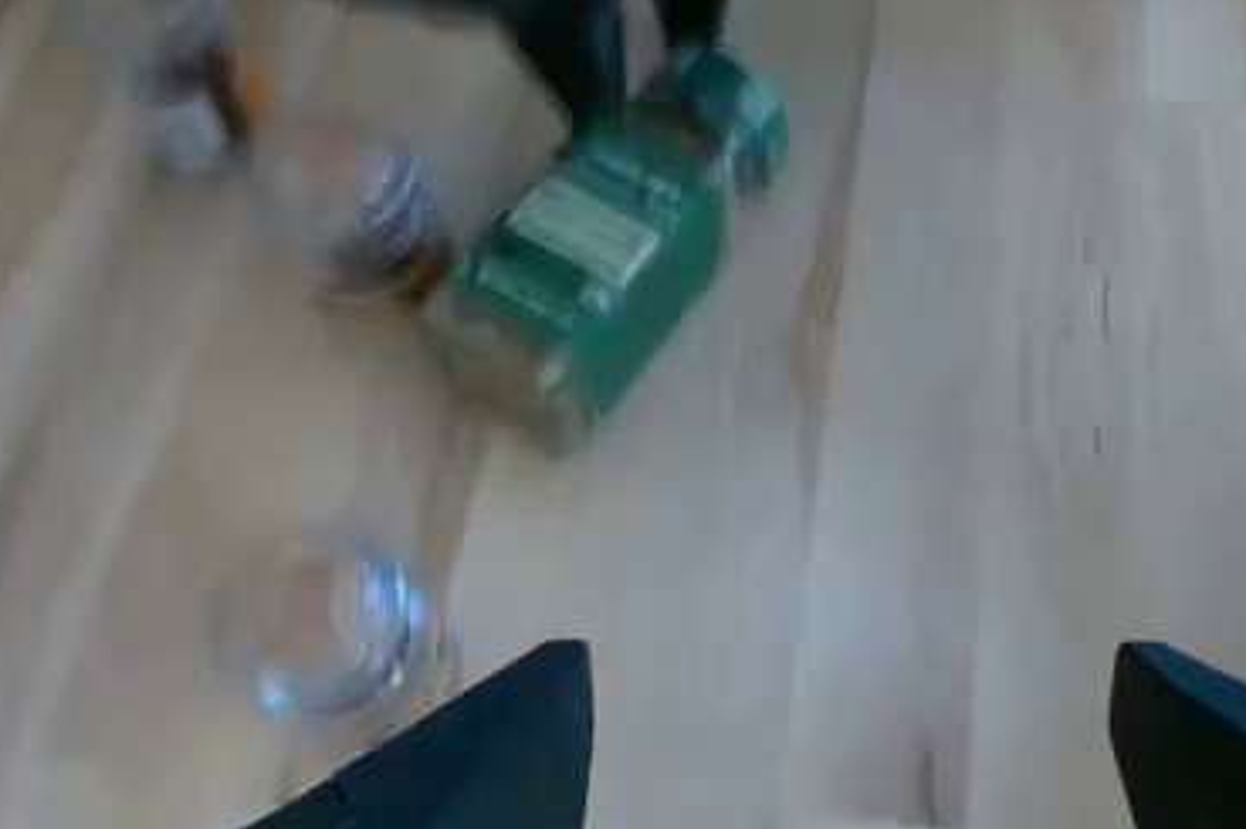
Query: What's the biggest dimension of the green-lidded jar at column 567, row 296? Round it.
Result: 11 cm
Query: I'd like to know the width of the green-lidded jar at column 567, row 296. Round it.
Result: 5 cm
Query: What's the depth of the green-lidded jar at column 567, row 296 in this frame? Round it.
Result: 26 cm
